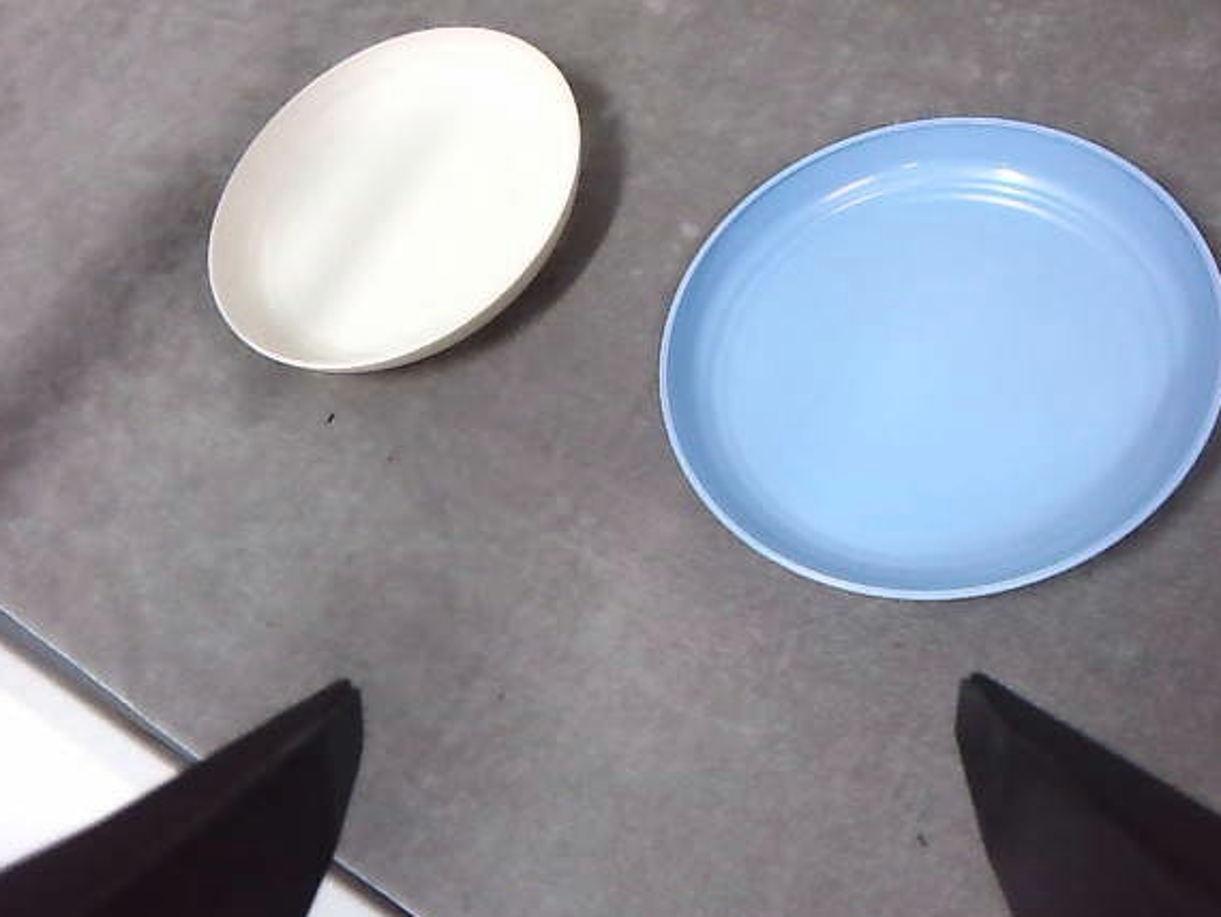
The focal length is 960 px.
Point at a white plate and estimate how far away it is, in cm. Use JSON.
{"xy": [397, 202], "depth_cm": 49.4}
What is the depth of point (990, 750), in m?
0.111
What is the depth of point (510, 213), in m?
0.463
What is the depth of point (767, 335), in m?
0.395
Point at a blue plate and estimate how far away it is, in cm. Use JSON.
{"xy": [950, 341], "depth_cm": 37.3}
